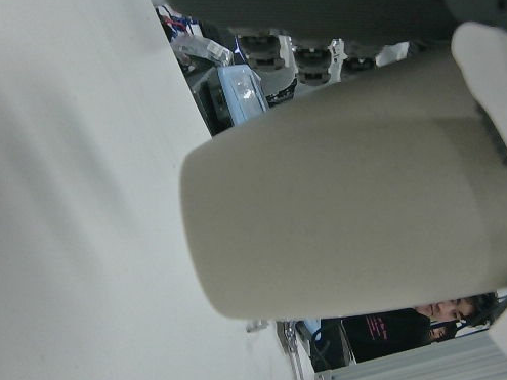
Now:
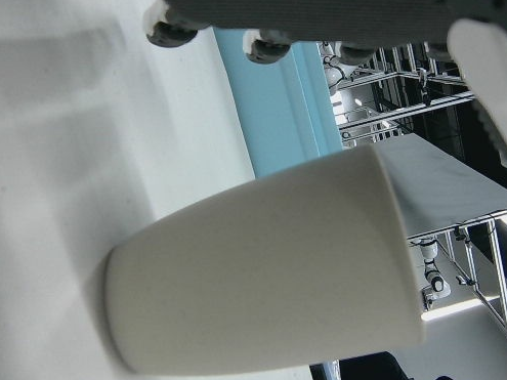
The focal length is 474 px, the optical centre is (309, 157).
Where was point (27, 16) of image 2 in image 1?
out of view
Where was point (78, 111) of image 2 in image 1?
out of view
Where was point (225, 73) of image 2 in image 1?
out of view
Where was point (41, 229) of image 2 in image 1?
out of view
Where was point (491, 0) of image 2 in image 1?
on the gripper
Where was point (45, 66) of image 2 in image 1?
out of view
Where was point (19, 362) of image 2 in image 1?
out of view
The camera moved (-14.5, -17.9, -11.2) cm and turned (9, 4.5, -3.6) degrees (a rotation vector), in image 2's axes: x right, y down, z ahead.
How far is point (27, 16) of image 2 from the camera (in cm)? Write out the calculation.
In image 1: out of view, so can't triangulate
Depth by eye: about 16.3 cm
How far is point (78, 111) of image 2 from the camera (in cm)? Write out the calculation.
In image 1: out of view, so can't triangulate
Depth by eye: about 18.4 cm
